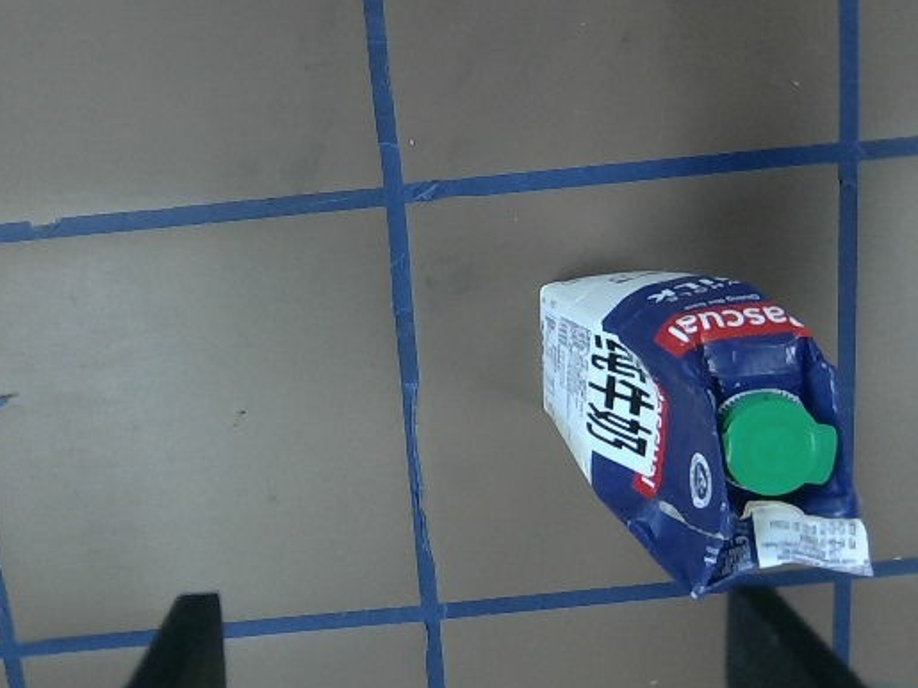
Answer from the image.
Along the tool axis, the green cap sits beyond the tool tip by 3.9 inches.
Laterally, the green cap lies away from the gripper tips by 4.1 inches to the right.
